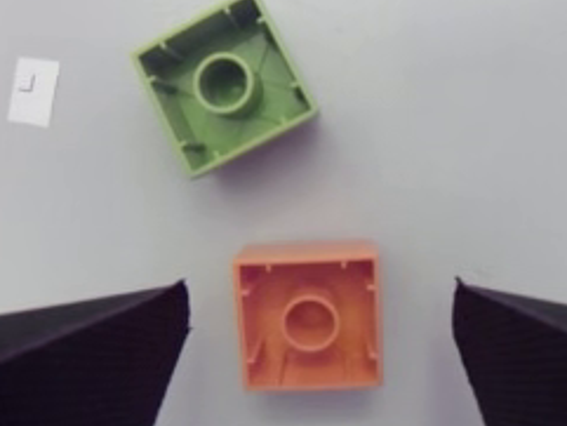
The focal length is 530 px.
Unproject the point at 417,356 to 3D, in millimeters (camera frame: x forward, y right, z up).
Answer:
(137, 35, -39)

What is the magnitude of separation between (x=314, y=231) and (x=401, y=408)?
5.5 centimetres

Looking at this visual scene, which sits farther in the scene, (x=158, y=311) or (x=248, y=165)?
(x=248, y=165)

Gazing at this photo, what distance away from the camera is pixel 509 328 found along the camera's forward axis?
8.2cm

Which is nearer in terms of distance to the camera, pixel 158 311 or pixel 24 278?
pixel 158 311

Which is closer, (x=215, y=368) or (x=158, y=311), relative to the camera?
(x=158, y=311)

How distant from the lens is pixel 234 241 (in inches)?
5.39

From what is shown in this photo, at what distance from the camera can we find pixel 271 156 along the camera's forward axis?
0.134 metres

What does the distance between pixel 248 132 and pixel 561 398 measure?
0.088 metres

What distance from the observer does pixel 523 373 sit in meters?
0.077

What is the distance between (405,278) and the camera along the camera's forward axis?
0.134 m

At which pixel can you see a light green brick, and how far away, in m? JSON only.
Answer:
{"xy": [224, 81], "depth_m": 0.118}

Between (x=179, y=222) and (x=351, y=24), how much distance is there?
0.221 feet

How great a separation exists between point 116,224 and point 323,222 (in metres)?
0.055

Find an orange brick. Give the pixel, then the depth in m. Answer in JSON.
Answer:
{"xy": [309, 314], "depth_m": 0.118}

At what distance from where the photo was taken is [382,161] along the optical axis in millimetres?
132

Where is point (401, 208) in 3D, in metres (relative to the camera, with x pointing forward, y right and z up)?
(0.133, 0.030, 0.001)

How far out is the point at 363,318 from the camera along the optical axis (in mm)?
117

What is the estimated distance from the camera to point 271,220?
0.136 m
